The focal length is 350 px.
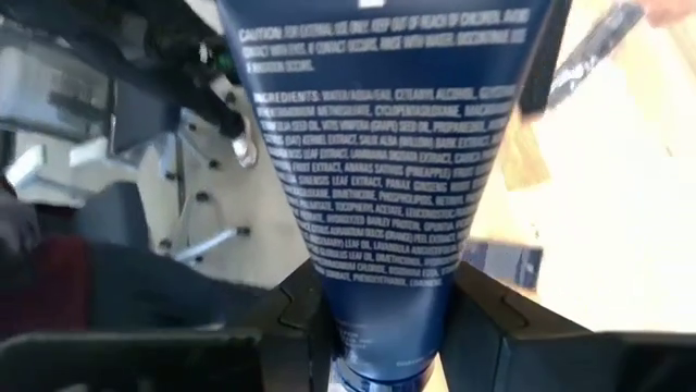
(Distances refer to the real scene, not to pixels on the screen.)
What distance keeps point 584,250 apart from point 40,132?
7.099 ft

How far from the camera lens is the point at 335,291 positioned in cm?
7.1

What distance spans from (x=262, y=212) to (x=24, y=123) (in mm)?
1174

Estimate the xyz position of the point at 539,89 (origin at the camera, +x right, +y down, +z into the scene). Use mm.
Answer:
(67, -37, 122)

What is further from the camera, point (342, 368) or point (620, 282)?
point (620, 282)

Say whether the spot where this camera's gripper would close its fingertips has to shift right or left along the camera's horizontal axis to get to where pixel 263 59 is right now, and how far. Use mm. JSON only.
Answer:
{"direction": "left", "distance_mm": 22}

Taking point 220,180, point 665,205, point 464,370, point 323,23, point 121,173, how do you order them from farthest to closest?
point 220,180 > point 121,173 > point 665,205 > point 464,370 > point 323,23

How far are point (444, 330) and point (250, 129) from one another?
5.967 feet

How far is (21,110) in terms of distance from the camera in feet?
5.344

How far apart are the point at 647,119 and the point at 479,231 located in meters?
0.194

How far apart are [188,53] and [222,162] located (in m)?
1.294

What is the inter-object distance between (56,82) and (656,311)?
2319 mm

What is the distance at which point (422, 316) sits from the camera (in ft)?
0.238

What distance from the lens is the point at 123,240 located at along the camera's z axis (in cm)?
130.8

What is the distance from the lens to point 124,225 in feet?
4.349

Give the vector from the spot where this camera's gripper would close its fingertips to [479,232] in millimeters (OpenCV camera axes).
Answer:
(140, 22, 296)

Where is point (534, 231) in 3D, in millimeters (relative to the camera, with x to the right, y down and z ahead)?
(200, 37, 376)

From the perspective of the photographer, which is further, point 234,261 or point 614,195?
point 234,261

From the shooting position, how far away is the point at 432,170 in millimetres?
53

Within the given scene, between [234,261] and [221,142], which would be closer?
[234,261]

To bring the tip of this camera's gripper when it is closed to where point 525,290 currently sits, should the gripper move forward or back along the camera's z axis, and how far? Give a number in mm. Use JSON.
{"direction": "forward", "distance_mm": 262}

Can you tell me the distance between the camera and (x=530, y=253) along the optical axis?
0.374 m

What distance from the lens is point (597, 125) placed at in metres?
0.363

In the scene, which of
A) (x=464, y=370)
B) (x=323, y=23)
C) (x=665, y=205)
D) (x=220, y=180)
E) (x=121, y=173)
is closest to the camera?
(x=323, y=23)

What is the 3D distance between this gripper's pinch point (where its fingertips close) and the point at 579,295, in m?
0.333

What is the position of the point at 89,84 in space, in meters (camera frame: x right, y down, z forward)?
(-1.347, -0.587, 1.822)

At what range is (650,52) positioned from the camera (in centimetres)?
35.0
